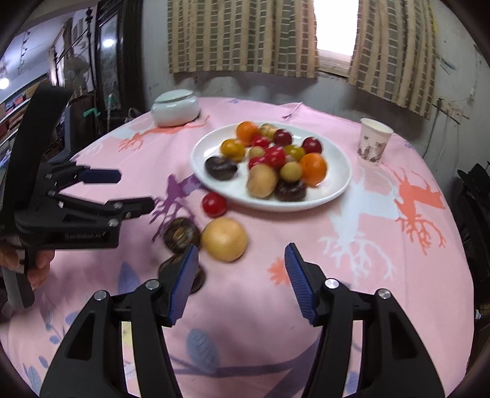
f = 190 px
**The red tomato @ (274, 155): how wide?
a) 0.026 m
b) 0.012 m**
a) 0.026 m

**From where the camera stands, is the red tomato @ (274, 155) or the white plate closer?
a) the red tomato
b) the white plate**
a) the red tomato

